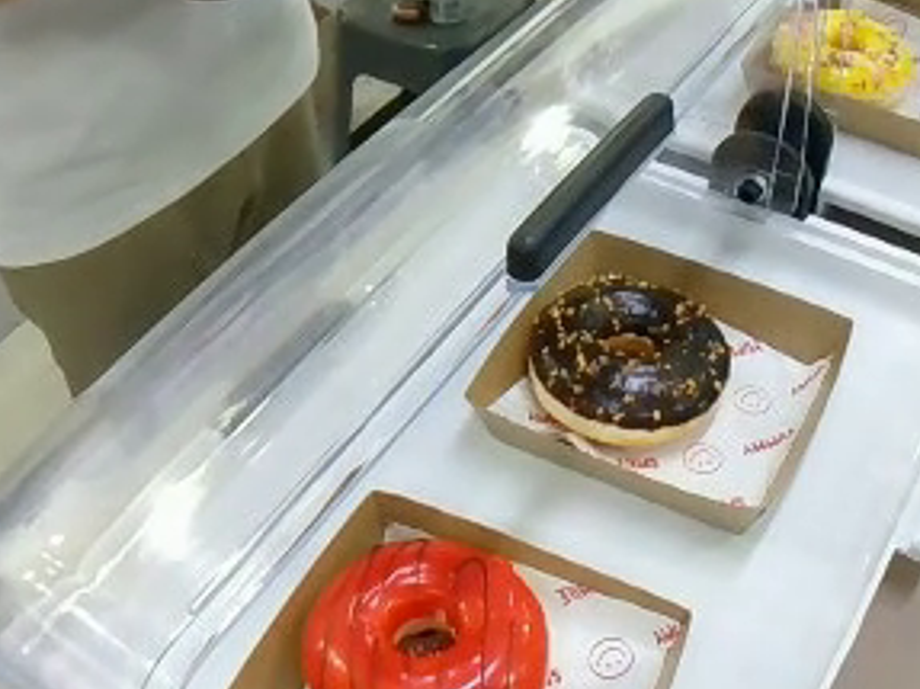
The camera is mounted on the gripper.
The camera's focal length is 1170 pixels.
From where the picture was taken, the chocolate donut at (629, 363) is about 52.0 centimeters away.
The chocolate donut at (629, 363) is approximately 9.0 centimeters in width.
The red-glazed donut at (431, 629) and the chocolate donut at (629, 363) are 15.7 centimeters apart.
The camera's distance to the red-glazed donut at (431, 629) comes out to 42.8 centimeters.
